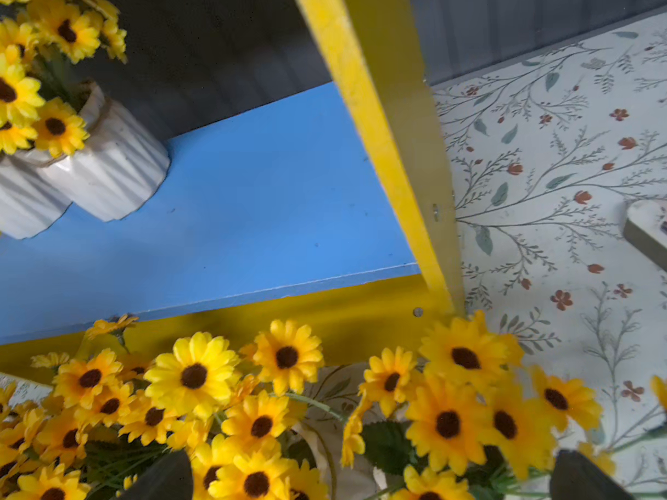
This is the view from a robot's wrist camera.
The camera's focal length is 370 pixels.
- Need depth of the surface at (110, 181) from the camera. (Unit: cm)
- approx. 35.4cm
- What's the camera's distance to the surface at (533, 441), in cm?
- approx. 13.7cm
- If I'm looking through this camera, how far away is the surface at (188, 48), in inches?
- approx. 21.7in
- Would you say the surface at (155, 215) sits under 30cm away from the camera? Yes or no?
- no
